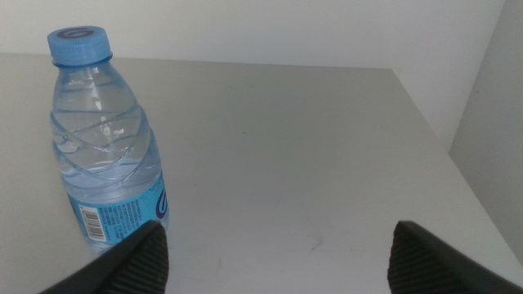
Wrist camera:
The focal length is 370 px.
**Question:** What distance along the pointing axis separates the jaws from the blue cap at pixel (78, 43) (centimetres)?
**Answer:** about 10.7 centimetres

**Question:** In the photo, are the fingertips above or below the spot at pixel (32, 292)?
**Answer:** above

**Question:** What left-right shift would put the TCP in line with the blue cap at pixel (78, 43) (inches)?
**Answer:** left by 4.2 inches

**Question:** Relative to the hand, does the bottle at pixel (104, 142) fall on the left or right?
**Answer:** left

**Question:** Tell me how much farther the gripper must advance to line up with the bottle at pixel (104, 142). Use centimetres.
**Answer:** about 10.9 centimetres

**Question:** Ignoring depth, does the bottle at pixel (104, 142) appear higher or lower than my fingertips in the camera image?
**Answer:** higher

